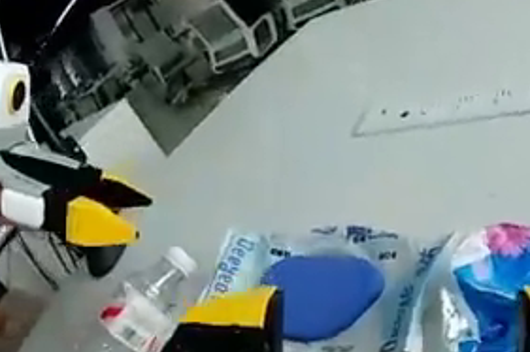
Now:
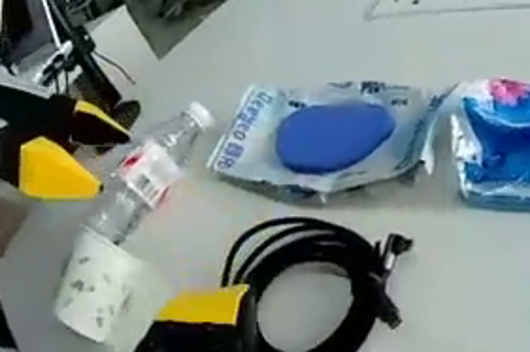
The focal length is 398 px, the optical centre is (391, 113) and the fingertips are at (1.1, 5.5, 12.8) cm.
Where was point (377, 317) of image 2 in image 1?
out of view
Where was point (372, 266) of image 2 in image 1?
out of view
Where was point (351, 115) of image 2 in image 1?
[336, 271]
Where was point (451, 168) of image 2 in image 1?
[444, 347]
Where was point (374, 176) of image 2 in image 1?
out of view
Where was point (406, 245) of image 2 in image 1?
out of view
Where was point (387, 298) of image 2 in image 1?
out of view
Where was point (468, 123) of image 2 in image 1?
[460, 296]
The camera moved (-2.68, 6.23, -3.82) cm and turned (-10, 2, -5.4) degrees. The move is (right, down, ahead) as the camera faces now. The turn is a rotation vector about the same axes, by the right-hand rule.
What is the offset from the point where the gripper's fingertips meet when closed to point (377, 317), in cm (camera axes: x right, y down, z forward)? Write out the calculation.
Same point in image 1: out of view, so can't triangulate
Estimated depth ≈ 20.1 cm
Right of the camera ≈ -0.8 cm
Down from the camera ≈ 11.4 cm
From the fingertips = (right, down, depth) - fingertips = (-0.8, 11.4, 20.1) - (1.1, 5.5, 12.8) = (-1.9, 5.9, 7.3) cm
Would closing now pinch that exact spot? no
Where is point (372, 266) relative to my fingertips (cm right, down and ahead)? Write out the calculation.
Same point in image 1: out of view, so can't triangulate
Estimated depth ≈ 21.6 cm
Right of the camera ≈ -1.1 cm
Down from the camera ≈ 8.8 cm
From the fingertips = (right, down, depth) - fingertips = (-1.1, 8.8, 21.6) - (1.1, 5.5, 12.8) = (-2.2, 3.3, 8.8) cm
Would closing now pinch that exact spot? no
